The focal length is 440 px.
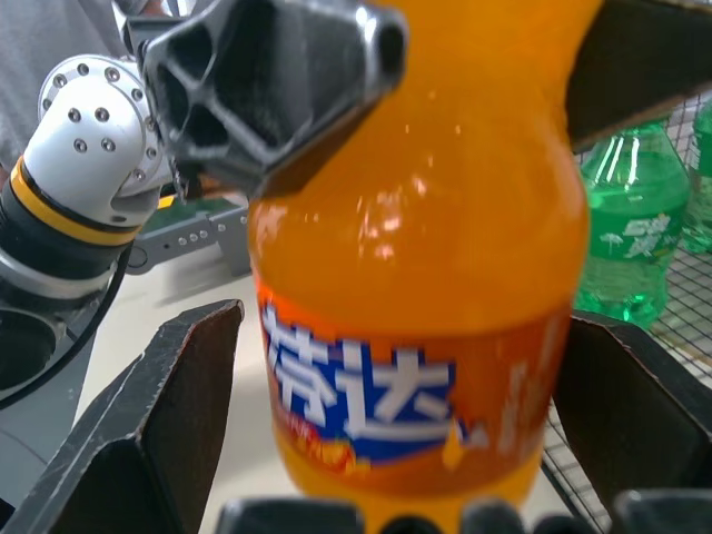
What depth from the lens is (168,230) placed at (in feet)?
1.36

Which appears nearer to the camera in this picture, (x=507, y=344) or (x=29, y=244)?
(x=507, y=344)

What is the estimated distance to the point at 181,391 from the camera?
6.7cm

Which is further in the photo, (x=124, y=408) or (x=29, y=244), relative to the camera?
(x=29, y=244)

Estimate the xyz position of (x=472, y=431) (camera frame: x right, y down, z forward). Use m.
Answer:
(0.019, 0.026, 0.069)

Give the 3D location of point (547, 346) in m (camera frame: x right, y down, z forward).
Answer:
(0.032, 0.013, 0.070)

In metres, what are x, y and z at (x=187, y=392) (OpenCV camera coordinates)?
(-0.025, 0.020, 0.068)

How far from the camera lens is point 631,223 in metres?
0.22

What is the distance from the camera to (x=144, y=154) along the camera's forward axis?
18.3 cm

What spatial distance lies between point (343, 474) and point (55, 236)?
0.18m

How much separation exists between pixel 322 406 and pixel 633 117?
0.07 meters

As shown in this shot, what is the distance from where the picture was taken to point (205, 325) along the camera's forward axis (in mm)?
78

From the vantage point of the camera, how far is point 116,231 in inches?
8.06

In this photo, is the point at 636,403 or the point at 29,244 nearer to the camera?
the point at 636,403

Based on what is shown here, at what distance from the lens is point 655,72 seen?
0.07 m

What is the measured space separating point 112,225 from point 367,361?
18.0cm

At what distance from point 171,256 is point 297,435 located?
0.39m

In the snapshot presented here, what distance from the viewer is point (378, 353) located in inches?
2.46

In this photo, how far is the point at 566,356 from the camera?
81 millimetres
